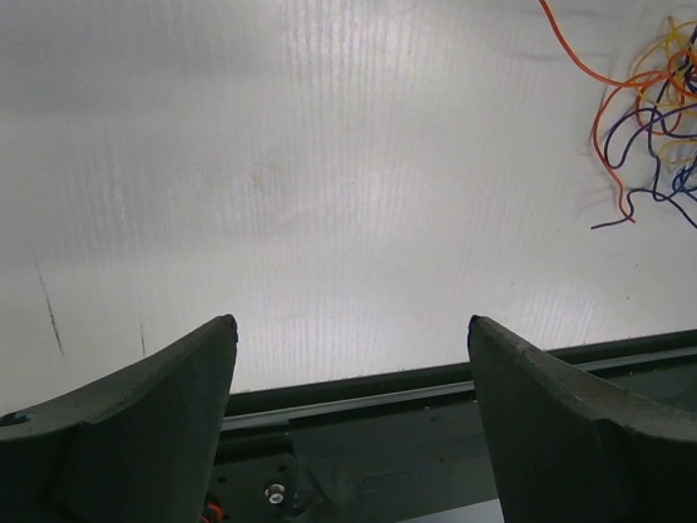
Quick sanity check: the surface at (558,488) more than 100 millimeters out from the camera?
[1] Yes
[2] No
[2] No
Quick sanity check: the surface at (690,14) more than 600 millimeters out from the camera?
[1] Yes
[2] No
[2] No
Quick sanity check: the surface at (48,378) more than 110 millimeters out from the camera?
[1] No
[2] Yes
[2] Yes
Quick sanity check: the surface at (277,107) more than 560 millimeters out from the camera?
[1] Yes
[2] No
[2] No
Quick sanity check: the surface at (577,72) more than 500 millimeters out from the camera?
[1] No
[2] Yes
[1] No
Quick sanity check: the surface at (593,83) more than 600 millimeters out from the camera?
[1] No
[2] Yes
[1] No
